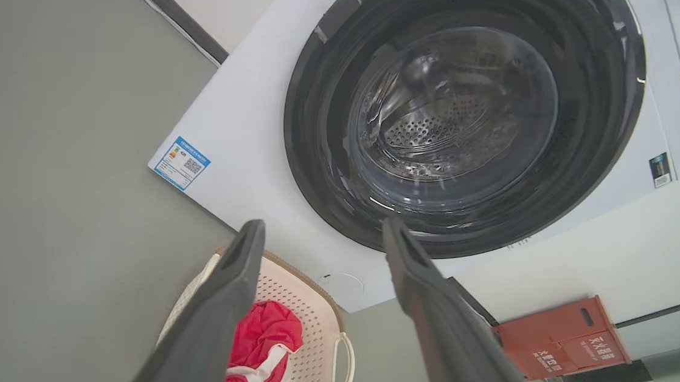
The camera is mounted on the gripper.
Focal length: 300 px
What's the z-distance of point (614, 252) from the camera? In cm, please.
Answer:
148.2
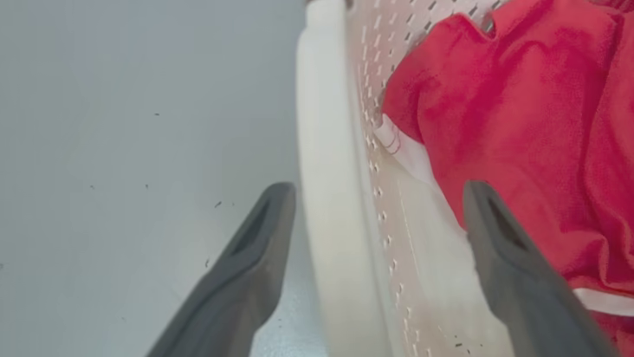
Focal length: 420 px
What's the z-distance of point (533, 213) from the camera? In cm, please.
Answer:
15.9
